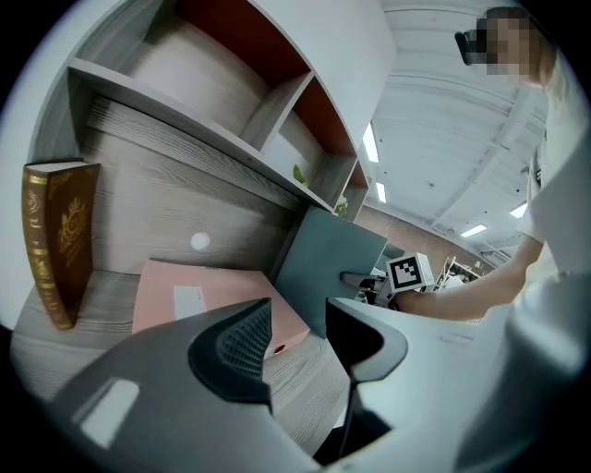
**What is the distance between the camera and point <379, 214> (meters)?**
Its depth is about 4.808 m.

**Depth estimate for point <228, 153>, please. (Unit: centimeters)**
Roughly 24.2 cm.

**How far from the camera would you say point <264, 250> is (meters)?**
Point <264, 250> sits about 0.498 m away.

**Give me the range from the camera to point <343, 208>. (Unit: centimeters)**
53.5 cm or so.

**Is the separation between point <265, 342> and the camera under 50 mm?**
no

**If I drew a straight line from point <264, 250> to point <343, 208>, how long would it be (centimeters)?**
Just about 34.8 cm.

